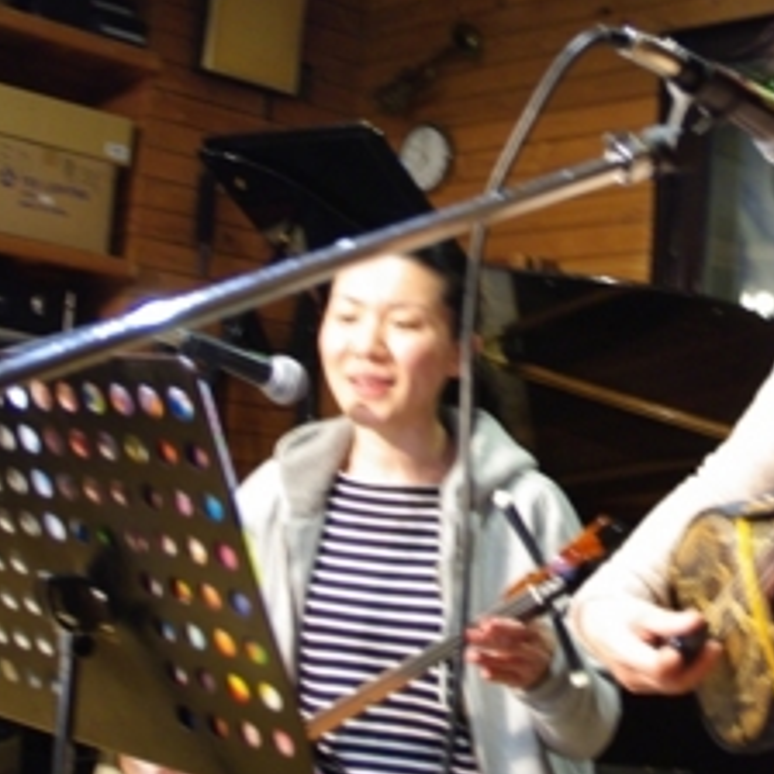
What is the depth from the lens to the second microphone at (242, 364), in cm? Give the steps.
Edges: (177, 332), (302, 399)
Real size across the line of sight ≈ 15.5 cm
Apparent size = √((302 − 177)² + (399 − 332)²) = 142 px
Focal length ≈ 1630 px
Depth = focal length × real size / apparent size = 1630 × 15.5 / 142 = 177.9 cm
